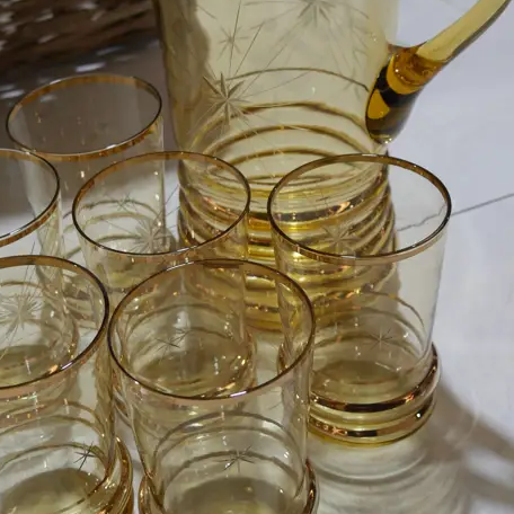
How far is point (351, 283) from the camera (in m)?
0.398
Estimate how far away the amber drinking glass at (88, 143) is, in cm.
50.5
